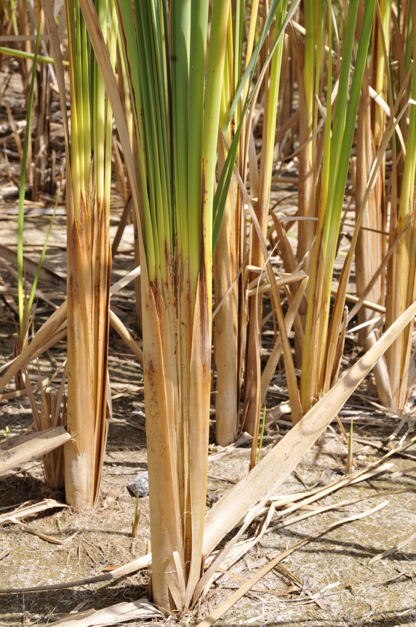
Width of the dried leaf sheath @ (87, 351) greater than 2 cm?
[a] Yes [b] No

a

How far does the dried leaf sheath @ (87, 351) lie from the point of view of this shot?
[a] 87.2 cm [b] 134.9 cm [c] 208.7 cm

a

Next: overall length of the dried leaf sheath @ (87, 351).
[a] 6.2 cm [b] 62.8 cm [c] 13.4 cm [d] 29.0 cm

d

